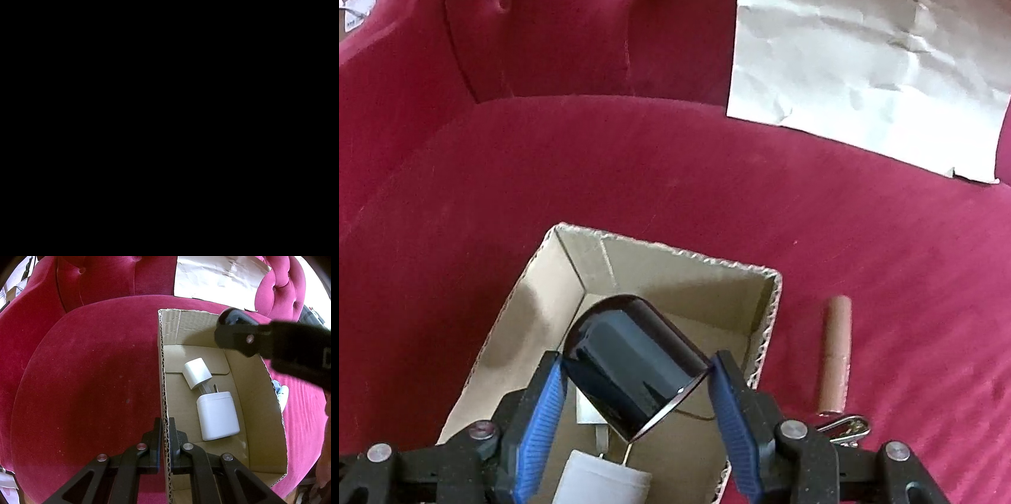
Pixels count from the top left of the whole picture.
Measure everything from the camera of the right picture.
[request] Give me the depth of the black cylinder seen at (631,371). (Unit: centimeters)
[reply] From the lens, the black cylinder seen at (631,371) is about 9.9 centimeters away.
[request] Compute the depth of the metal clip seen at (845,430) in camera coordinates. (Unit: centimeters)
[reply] In this image, the depth of the metal clip seen at (845,430) is roughly 16.5 centimeters.
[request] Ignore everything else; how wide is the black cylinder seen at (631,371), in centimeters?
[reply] A gripper closing on the black cylinder seen at (631,371) needs an opening of about 3.8 centimeters.
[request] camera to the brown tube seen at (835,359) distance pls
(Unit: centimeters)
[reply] Along the camera's viewing axis, the brown tube seen at (835,359) is 18.1 centimeters out.
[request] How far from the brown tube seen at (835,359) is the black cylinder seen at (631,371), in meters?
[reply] The black cylinder seen at (631,371) and the brown tube seen at (835,359) are 0.141 meters apart.
